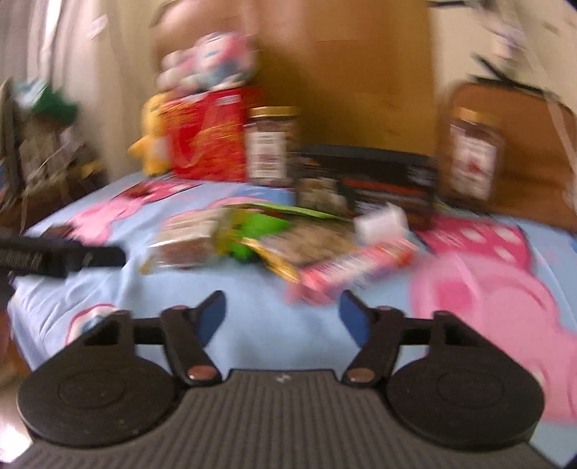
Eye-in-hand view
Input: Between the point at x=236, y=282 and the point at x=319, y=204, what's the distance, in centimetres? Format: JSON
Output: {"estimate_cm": 16.9}
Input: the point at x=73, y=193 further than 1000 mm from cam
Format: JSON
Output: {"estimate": false}
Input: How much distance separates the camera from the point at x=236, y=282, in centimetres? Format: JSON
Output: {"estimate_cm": 27.3}
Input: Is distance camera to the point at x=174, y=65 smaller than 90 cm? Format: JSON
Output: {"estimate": true}
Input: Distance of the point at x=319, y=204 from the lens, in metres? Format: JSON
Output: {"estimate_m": 0.375}
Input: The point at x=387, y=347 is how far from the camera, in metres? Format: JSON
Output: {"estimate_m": 0.067}
